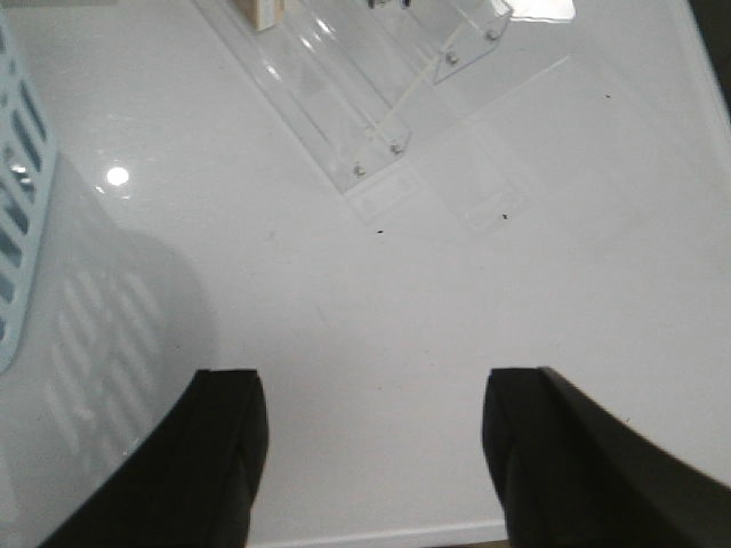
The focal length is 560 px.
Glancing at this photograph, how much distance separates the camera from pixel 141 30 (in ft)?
1.335

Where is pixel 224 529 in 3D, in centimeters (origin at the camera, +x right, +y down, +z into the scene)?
(-1.9, 3.8, 8.0)

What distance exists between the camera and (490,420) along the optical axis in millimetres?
108

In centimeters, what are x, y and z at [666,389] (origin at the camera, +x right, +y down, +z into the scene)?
(19.1, 8.1, 35.7)

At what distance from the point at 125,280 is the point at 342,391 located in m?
0.145

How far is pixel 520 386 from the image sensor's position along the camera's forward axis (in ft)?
0.344

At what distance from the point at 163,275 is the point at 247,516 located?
10.58 inches

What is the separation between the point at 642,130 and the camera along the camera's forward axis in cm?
43.1

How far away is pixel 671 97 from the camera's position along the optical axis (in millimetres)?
448

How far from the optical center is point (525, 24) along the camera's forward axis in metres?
0.457

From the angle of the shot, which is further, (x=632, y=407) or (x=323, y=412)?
(x=632, y=407)

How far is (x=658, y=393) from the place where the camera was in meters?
0.355

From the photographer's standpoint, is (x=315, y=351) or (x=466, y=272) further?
(x=466, y=272)

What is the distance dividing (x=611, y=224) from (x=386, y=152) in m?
0.166

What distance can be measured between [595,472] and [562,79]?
0.416 m

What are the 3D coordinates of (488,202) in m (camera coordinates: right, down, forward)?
(0.088, -0.040, 0.390)

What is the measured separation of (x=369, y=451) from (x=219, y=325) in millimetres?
114

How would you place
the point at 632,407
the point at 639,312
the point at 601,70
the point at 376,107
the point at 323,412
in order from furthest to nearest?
the point at 601,70 → the point at 376,107 → the point at 639,312 → the point at 632,407 → the point at 323,412

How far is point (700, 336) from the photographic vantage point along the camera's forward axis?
37.3cm

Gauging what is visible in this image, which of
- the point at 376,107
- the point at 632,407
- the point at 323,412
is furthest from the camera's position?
the point at 376,107

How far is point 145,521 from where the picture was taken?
0.074 m

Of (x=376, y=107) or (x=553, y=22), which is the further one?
(x=553, y=22)

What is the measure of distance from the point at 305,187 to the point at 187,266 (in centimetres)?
9.2
